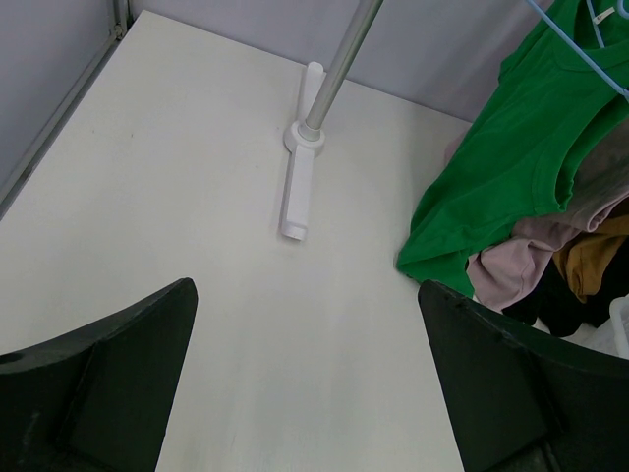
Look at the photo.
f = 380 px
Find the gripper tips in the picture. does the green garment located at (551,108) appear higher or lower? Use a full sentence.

The green garment located at (551,108) is higher in the picture.

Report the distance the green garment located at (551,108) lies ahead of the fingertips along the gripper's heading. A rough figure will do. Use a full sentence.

Projected onto the approach axis, the distance from the fingertips to the green garment located at (551,108) comes to 30 cm.

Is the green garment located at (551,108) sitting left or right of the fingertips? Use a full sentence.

Relative to the end effector, the green garment located at (551,108) falls on the right.

